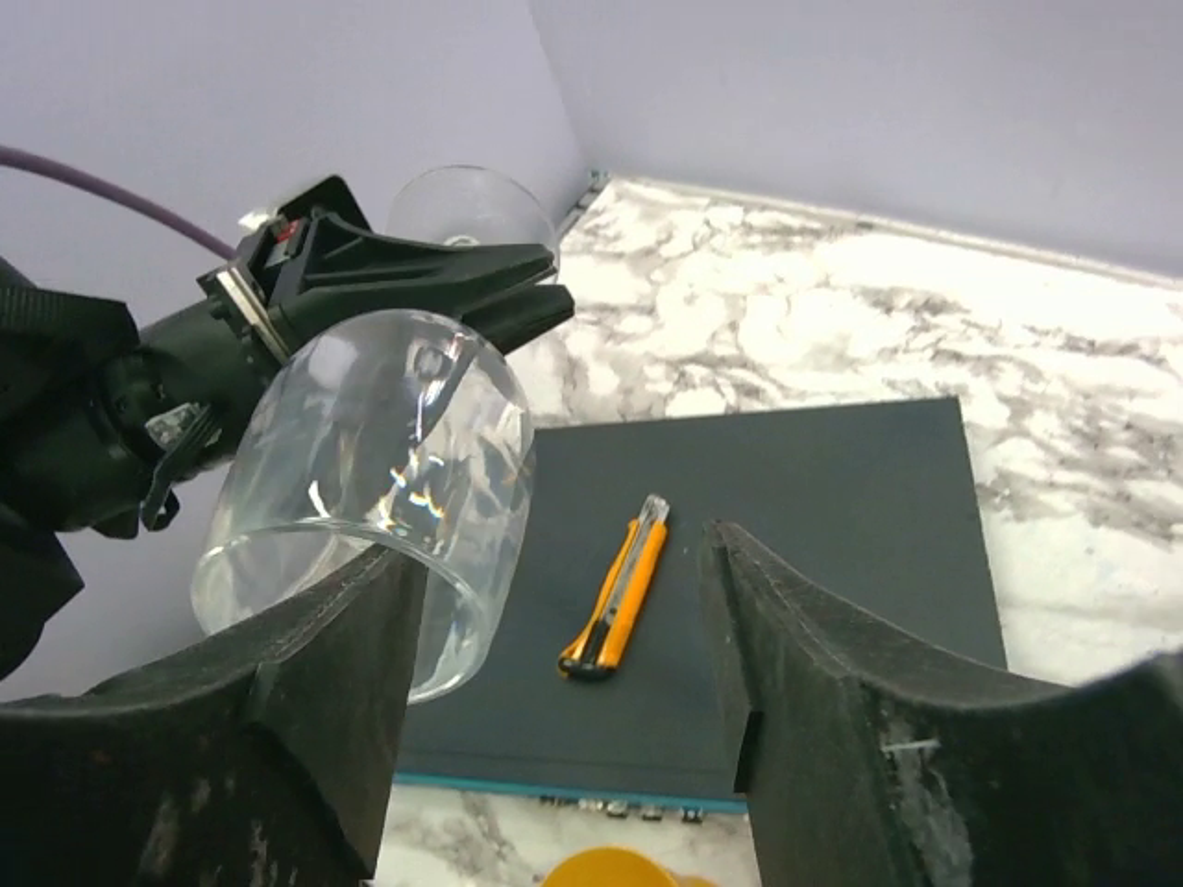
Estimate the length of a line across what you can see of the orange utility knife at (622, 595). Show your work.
Physical size: about 13.9 cm
Edges: (579, 679), (668, 507)
Apparent size = sqrt((668 - 579)^2 + (679 - 507)^2) = 194 px
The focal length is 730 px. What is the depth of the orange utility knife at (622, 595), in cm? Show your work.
Distance from the camera = focal length * physical size / apparent size = 730 * 13.9 / 194 = 52.3 cm
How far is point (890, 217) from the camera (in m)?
0.710
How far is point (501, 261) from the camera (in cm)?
23.2
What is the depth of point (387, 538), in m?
0.135
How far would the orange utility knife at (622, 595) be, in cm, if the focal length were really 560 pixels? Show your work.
Distance from the camera = focal length * physical size / apparent size = 560 * 13.9 / 194 = 40.1 cm
